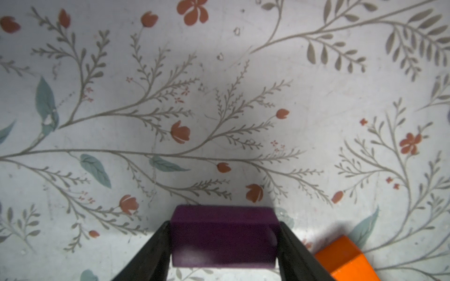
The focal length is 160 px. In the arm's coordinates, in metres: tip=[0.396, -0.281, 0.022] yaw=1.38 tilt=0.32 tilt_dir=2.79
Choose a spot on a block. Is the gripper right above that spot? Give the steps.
Block: at (224, 240)
Where the gripper would land: (224, 229)
Error right in the picture ≈ -0.001 m
Error up in the picture ≈ 0.001 m
Picture right, in the arm's axes = (cos(yaw), sin(yaw)) = (cos(1.38), sin(1.38)) = (0.190, 0.982)
Picture up, in the arm's axes = (-sin(yaw), cos(yaw)) = (-0.982, 0.190)
Move = error right × picture right + error up × picture up = -0.001 × (0.190, 0.982) + 0.001 × (-0.982, 0.190) = (-0.001, -0.001) m
Target = tip + move = (0.396, -0.281) + (-0.001, -0.001) = (0.395, -0.282) m
Length of the move = √((-0.001)² + (-0.001)²) = 0.001 m
Lined up (within 0.02 m)? 0.001 < 0.02, so yes
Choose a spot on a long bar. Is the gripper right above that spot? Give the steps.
Long bar: at (346, 260)
Where the gripper would land: (224, 229)
Error right in the picture ≈ 0.071 m
Error up in the picture ≈ -0.015 m
Picture right, in the arm's axes = (cos(yaw), sin(yaw)) = (cos(1.38), sin(1.38)) = (0.190, 0.982)
Picture up, in the arm's axes = (-sin(yaw), cos(yaw)) = (-0.982, 0.190)
Move = error right × picture right + error up × picture up = 0.071 × (0.190, 0.982) + (-0.015) × (-0.982, 0.190) = (0.028, 0.067) m
Target = tip + move = (0.396, -0.281) + (0.028, 0.067) = (0.424, -0.214) m
Length of the move = √(0.028² + 0.067²) = 0.073 m
Lined up (within 0.02 m)? 0.073 ≥ 0.02, so no
